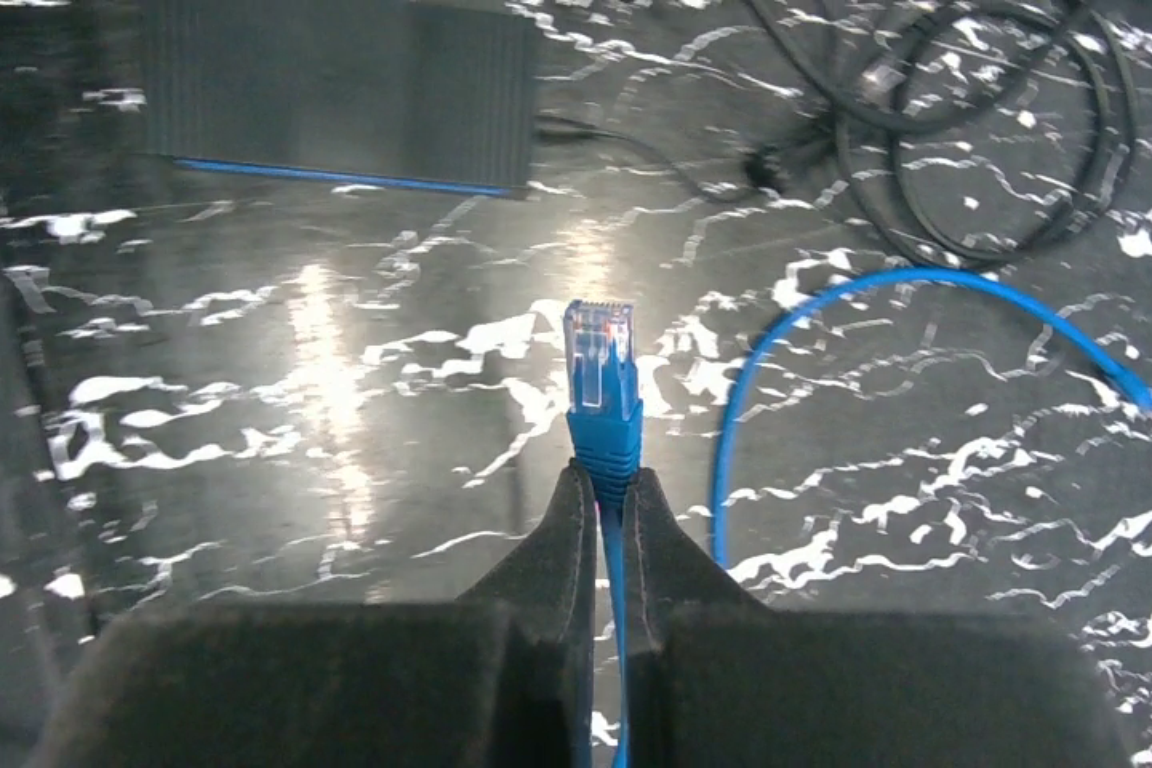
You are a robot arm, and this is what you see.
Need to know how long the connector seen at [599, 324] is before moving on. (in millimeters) I'd say 37 millimeters.
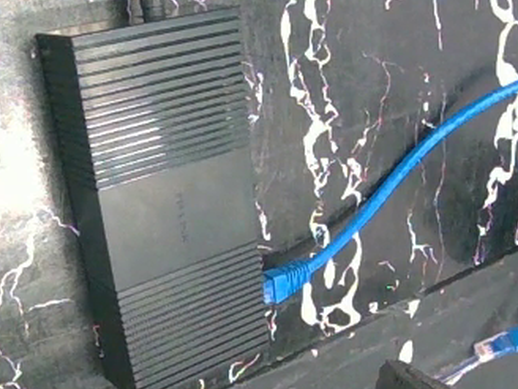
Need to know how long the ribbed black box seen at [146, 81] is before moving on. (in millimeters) I'd say 137 millimeters.
